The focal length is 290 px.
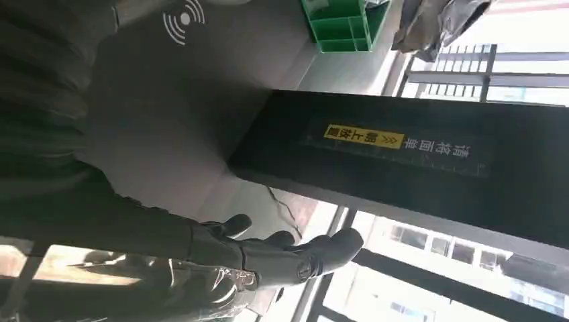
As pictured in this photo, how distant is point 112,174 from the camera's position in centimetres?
28.1

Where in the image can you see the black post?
[417,162]

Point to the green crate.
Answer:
(342,24)
